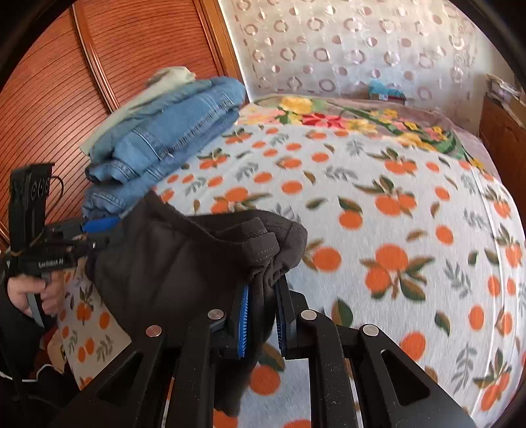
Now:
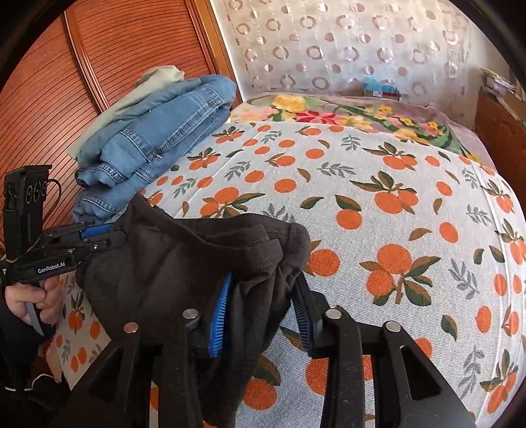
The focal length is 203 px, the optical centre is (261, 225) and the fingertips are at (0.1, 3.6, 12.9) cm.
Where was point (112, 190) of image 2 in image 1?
[124, 186]
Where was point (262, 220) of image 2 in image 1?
[265, 215]
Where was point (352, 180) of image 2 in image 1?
[355, 184]
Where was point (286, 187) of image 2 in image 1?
[292, 188]
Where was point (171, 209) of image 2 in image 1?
[183, 207]
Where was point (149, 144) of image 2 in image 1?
[161, 143]
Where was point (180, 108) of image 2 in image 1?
[192, 109]
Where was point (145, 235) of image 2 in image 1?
[158, 231]
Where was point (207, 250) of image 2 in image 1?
[215, 246]
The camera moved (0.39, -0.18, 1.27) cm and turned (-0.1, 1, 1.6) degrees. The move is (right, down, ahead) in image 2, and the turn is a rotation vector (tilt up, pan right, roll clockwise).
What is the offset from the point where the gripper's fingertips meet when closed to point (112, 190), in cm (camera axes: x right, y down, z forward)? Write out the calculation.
Same point in image 1: (124, 186)
Lens distortion: too large to triangulate
Depth ~ 23.0 cm
Right of the camera ~ -21.3 cm
Down from the camera ~ -4.9 cm
From the fingertips = (right, down, depth) - fingertips = (-21.3, -4.9, 23.0) - (0.1, 3.6, 12.9) = (-21.4, -8.5, 10.1) cm
Between the fingers? no
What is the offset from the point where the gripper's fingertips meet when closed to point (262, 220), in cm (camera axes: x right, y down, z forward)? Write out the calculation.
Same point in image 1: (265, 215)
Lens distortion: small
Without the rotation = (265, 215) rotated by (0.1, -1, -1.6) degrees = (261, 215)
Disparity in y = 215 - 220 = -5 px, too small to triangulate
Depth ~ 14.5 cm
Right of the camera = (x - centre x) * depth / focal length = (262 - 261) * 14.5 / 203 = 0.1 cm
Down from the camera = (y - centre y) * depth / focal length = (220 - 225) * 14.5 / 203 = -0.4 cm
From the fingertips = (right, down, depth) - fingertips = (0.1, -0.4, 14.5) - (0.1, 3.6, 12.9) = (0.0, -4.0, 1.6) cm
Between the fingers? no
